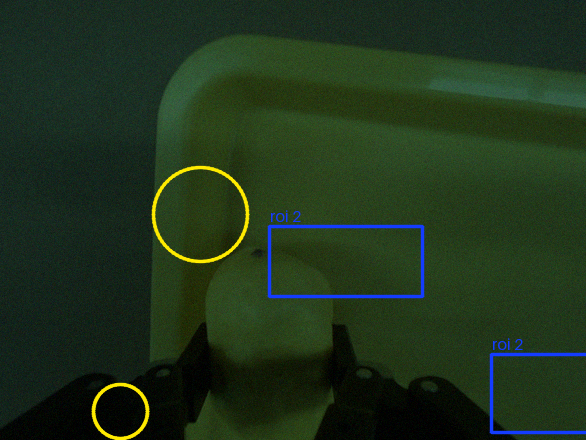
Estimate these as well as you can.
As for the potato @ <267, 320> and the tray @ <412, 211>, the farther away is the tray.
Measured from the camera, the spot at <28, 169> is 202 millimeters away.
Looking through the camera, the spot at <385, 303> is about 192 millimeters away.
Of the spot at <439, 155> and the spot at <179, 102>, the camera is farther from the spot at <439, 155>.
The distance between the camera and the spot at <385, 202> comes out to 182 millimeters.
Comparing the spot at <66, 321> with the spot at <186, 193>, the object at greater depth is the spot at <66, 321>.
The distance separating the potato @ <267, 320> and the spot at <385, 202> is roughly 92 millimeters.
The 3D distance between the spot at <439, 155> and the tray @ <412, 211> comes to 30 millimeters.
